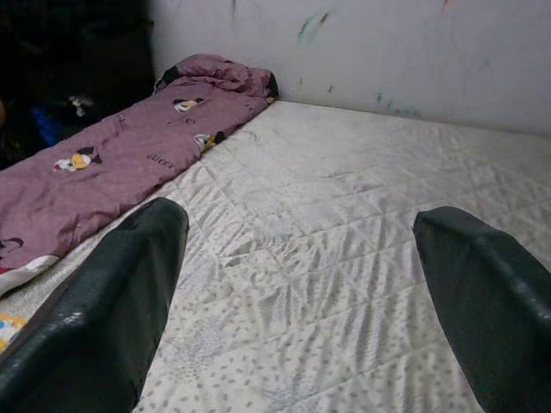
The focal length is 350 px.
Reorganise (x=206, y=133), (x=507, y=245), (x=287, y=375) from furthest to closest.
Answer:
(x=206, y=133), (x=287, y=375), (x=507, y=245)

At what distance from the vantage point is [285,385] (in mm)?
453

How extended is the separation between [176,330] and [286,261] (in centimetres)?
22.3

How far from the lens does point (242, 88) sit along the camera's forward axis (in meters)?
1.338

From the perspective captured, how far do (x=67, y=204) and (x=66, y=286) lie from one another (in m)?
0.802

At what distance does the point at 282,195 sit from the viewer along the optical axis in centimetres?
82.9

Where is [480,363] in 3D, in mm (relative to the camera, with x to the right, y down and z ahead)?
(43, 33, 73)

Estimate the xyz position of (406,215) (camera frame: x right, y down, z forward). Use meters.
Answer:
(0.289, 0.027, 0.771)

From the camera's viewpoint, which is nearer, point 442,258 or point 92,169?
point 442,258

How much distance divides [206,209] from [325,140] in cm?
48.8

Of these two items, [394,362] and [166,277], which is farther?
[394,362]

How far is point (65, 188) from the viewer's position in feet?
2.655

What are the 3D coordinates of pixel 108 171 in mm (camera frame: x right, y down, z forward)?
(-414, -78, 872)

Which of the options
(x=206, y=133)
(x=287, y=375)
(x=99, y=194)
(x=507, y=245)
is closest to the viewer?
(x=507, y=245)

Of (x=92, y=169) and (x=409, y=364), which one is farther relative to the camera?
(x=92, y=169)

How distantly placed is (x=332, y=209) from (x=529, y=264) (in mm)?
722

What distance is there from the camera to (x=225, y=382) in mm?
455

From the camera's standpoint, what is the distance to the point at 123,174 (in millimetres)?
864

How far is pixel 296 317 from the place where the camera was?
0.541 metres

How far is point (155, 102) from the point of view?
127.5cm

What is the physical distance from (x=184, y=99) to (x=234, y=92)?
190mm

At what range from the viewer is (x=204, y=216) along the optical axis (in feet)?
2.482

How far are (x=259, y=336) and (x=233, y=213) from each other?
1.031 feet
